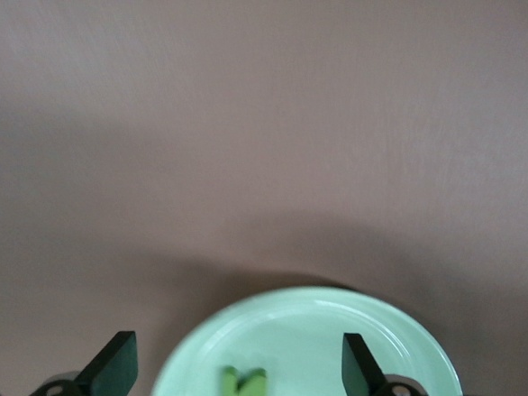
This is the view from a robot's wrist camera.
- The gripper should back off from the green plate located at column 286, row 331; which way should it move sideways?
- Left
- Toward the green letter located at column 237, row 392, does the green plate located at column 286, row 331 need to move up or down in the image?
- Down
